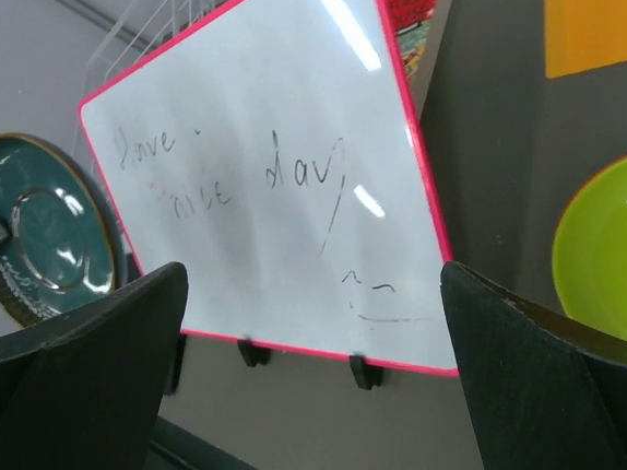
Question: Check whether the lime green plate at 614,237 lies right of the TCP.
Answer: Yep

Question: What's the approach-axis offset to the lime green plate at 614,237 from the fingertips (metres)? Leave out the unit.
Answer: 0.083

